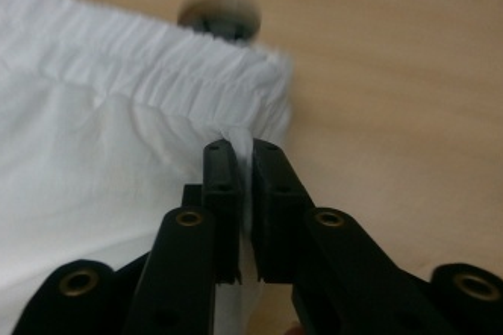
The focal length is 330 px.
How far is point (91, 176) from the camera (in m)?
0.14
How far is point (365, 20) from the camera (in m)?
0.20
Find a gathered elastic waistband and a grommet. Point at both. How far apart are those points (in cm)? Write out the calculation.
Gathered elastic waistband: at (137, 55), depth ≈ 16.4 cm
Grommet: at (220, 11), depth ≈ 20.6 cm
Gap across the image ≈ 5.9 cm
Depth gap = 20.6 − 16.4 = 4.2 cm
Total distance = √(gap across the image² + depth gap²) = √(5.9² + 4.2²) = 7.2 cm
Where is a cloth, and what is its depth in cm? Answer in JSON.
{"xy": [40, 159], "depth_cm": 14.2}
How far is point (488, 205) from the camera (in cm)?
15.0
